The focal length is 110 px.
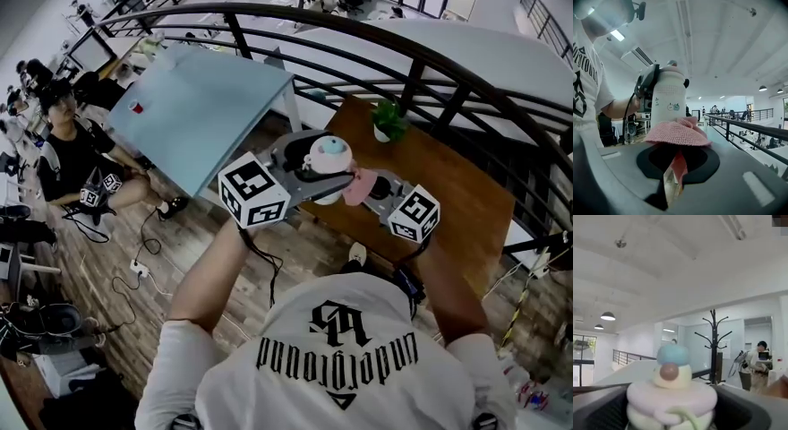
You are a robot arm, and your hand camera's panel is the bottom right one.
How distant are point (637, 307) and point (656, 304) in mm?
1483

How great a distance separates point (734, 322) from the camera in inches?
148.47

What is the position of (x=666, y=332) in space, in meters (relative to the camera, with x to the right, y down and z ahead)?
(-0.634, 0.439, 4.861)

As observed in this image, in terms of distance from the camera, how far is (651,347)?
151.27 inches

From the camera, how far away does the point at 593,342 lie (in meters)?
5.734

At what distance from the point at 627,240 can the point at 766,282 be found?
9.720 feet

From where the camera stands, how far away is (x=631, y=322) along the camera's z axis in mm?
4778

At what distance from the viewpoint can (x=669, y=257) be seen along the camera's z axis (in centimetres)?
287.7

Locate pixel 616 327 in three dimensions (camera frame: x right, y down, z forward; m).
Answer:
(-4.029, 0.243, 6.344)

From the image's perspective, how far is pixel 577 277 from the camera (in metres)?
2.887

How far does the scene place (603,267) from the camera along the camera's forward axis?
2884 mm

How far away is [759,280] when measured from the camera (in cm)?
166.9

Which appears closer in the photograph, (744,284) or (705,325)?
(744,284)

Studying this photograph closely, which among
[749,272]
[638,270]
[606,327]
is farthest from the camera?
[606,327]

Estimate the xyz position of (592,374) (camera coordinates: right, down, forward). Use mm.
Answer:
(-5617, 3281, 5389)

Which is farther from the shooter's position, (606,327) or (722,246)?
(606,327)

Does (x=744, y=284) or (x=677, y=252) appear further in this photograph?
(x=677, y=252)

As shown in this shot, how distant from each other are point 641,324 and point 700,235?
11.322ft

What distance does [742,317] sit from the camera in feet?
11.766

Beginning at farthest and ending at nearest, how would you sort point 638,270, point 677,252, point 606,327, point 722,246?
point 606,327 → point 638,270 → point 677,252 → point 722,246

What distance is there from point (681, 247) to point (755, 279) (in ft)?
5.703

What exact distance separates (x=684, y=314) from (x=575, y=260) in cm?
363.6

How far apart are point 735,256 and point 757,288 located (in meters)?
0.844
